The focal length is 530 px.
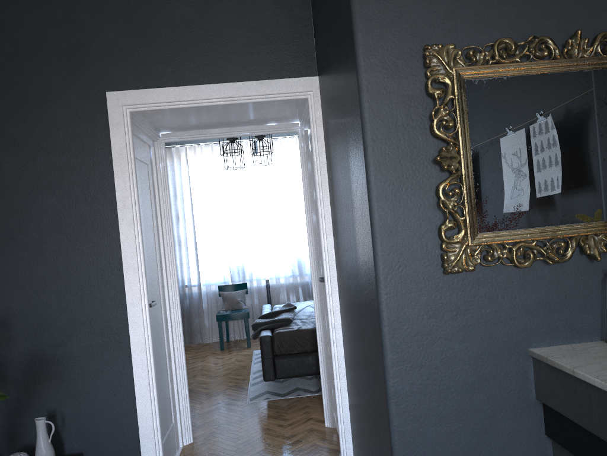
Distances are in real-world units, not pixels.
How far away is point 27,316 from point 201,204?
181 inches

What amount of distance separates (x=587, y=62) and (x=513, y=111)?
11.8 inches

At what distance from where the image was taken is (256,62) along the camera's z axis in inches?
113

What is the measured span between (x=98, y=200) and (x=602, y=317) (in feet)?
7.92

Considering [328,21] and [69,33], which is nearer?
[328,21]

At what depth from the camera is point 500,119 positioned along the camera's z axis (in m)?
1.78

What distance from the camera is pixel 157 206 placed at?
145 inches

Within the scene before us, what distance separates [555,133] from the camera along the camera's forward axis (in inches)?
70.6

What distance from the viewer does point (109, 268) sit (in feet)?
9.29

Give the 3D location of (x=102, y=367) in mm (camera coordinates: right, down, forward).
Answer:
(-1084, 707, 2831)

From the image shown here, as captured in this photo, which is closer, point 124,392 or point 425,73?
point 425,73

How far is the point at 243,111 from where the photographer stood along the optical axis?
3.31 m

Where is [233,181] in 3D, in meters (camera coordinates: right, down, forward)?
(-0.97, -0.76, 7.35)

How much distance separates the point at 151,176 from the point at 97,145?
2.55ft

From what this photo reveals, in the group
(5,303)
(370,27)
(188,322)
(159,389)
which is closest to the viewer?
(370,27)

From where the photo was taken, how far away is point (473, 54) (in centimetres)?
177

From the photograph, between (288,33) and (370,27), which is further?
(288,33)

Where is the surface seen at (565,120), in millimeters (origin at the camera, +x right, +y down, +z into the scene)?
(896, -394, 1795)

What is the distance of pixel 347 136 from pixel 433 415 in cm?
109

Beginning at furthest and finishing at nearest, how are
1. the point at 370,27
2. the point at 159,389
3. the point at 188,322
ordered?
the point at 188,322 → the point at 159,389 → the point at 370,27

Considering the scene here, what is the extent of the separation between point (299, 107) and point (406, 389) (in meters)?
2.08

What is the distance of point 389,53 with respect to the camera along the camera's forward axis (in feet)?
5.82

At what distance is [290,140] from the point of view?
24.4ft
